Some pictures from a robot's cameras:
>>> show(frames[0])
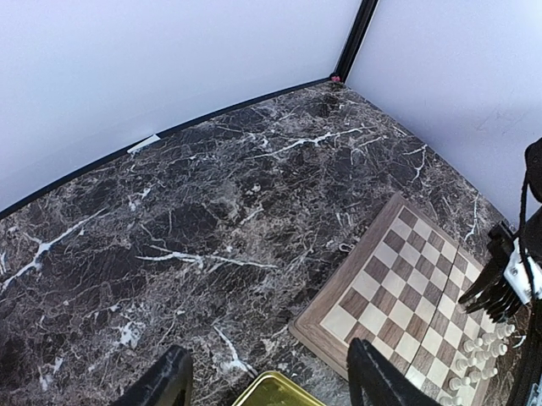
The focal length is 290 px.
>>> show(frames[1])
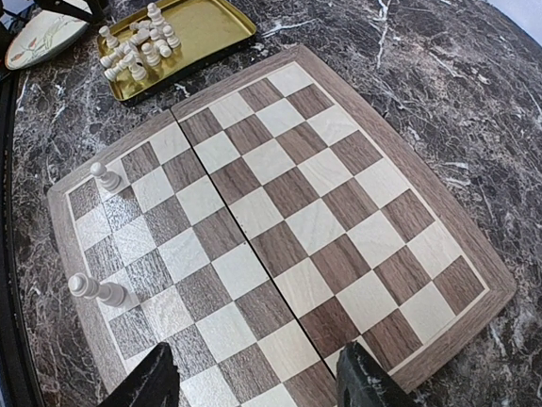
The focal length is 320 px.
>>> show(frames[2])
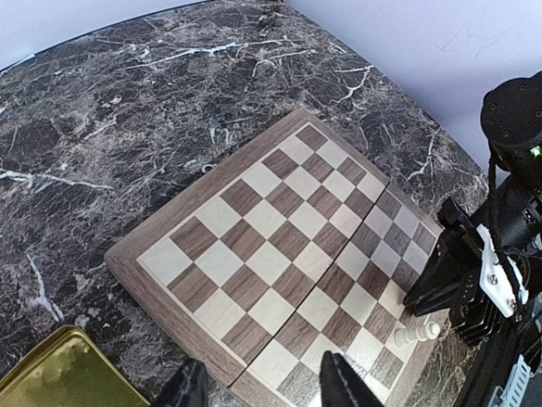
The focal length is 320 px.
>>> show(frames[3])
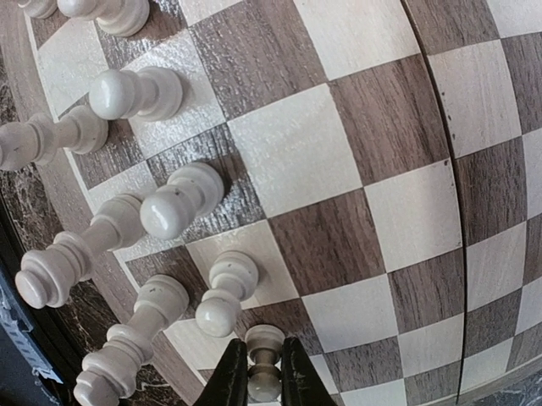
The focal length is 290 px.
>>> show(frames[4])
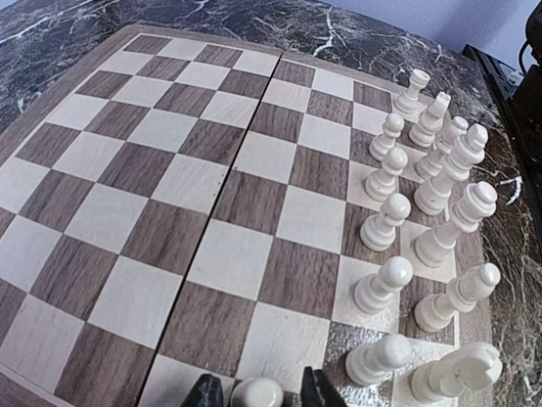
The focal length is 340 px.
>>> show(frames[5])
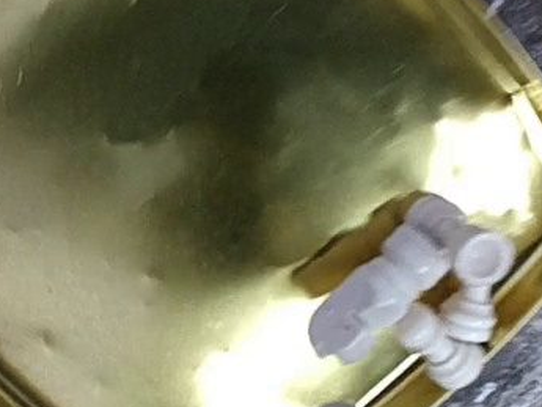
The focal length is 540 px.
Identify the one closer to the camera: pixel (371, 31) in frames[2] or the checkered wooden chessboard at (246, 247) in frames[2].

the checkered wooden chessboard at (246, 247) in frames[2]

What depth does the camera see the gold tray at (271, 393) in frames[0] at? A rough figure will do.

10 in

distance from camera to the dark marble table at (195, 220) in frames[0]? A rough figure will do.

15 in

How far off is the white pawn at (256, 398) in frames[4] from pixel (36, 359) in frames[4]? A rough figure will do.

3 in

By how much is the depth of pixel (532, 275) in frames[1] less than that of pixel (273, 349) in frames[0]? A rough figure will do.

3 in

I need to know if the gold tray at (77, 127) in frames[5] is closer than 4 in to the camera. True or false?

false

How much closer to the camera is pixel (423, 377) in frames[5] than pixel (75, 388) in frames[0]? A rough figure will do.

3 in

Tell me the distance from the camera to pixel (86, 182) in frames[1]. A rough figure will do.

10 in

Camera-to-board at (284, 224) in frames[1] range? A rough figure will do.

9 in

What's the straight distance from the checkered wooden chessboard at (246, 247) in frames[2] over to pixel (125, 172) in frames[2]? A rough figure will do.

6 in

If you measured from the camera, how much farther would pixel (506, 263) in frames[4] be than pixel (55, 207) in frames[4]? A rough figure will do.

2 in

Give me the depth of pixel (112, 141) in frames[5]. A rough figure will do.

5 in

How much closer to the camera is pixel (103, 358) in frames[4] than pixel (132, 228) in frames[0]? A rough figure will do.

10 in

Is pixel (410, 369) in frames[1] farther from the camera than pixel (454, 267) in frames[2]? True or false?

false

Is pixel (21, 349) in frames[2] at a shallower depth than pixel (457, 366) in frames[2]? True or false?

true

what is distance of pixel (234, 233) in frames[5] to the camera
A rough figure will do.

5 in

